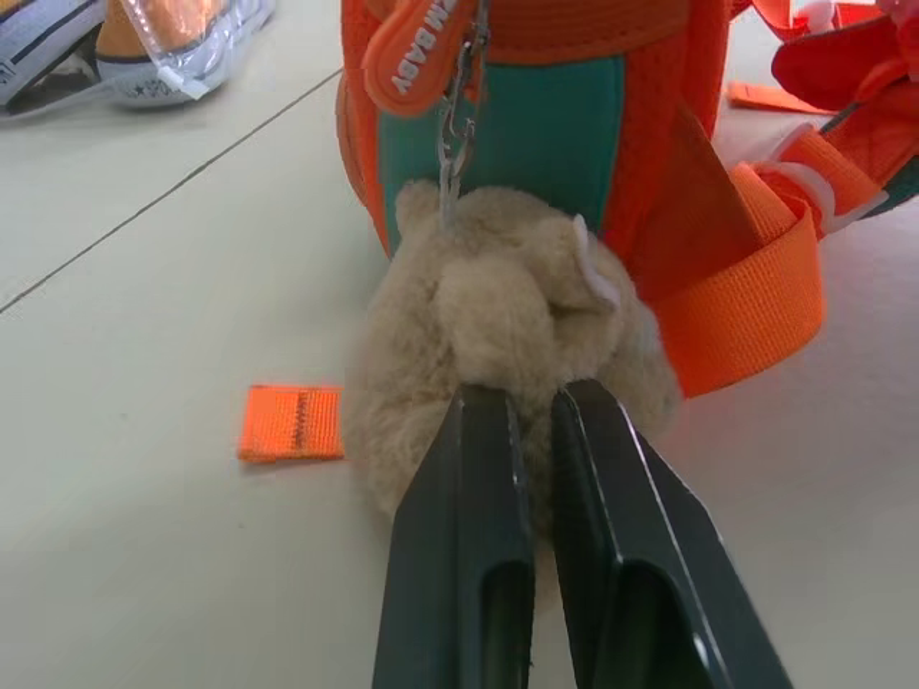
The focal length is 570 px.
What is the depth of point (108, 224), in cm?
24.1
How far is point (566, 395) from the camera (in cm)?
8.1
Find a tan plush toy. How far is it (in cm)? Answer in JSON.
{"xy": [509, 302], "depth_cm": 9.0}
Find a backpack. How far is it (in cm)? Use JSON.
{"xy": [595, 101], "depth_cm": 10.6}
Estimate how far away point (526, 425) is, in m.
0.08
